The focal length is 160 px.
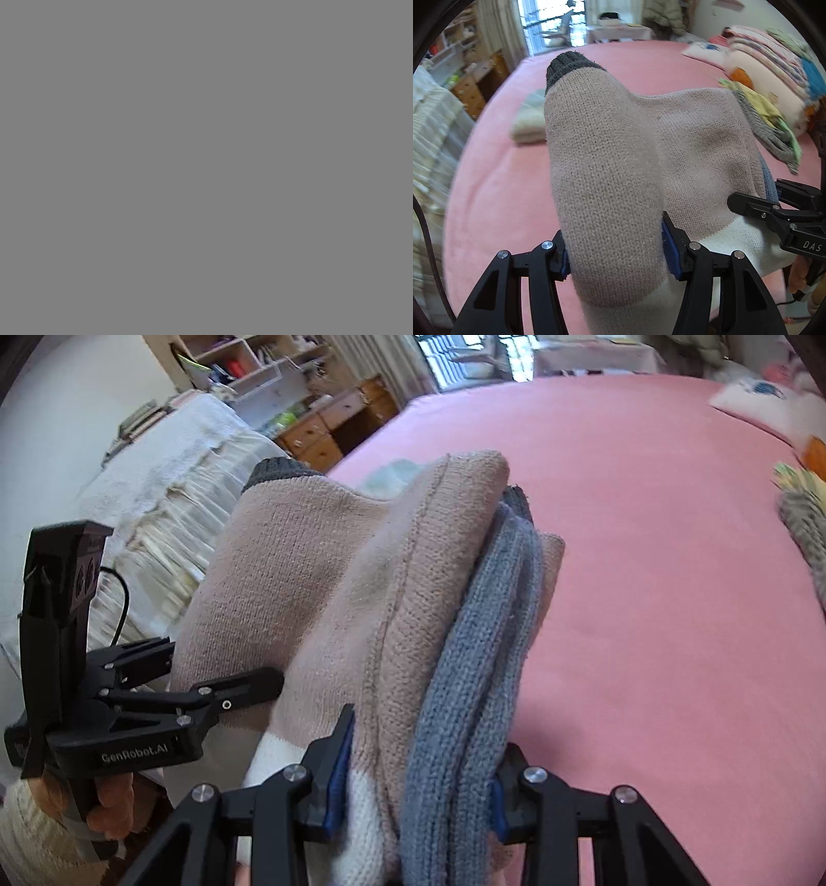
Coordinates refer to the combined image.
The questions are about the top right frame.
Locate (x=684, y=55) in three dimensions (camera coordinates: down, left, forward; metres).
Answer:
(-0.944, -0.517, 0.904)

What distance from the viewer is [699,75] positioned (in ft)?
2.392

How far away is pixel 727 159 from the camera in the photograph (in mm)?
141

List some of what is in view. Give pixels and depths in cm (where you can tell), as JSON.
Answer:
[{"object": "white band", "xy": [632, 315]}, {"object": "pink bed cover", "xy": [498, 180], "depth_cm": 37.2}, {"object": "dark grey ribbed cuff", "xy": [570, 65]}, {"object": "folded pale cream cloth", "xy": [529, 121], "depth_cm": 40.6}]

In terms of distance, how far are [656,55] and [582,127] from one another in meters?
1.164

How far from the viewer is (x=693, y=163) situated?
0.152 meters

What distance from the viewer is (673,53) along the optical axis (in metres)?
0.921

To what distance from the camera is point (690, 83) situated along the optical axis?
26.25 inches

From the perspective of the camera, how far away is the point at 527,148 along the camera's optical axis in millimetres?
443

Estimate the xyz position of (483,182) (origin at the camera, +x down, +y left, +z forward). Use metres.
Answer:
(0.024, 0.424, 0.362)

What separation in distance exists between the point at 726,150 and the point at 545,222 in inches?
14.17

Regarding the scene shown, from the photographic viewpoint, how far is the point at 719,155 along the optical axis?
0.476 feet

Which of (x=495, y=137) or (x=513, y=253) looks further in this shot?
(x=495, y=137)

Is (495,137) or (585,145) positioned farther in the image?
(495,137)

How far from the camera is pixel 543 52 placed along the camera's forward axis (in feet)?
4.572

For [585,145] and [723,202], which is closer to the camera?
[585,145]

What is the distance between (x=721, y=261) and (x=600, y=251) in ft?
0.216

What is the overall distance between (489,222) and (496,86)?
197.3 cm
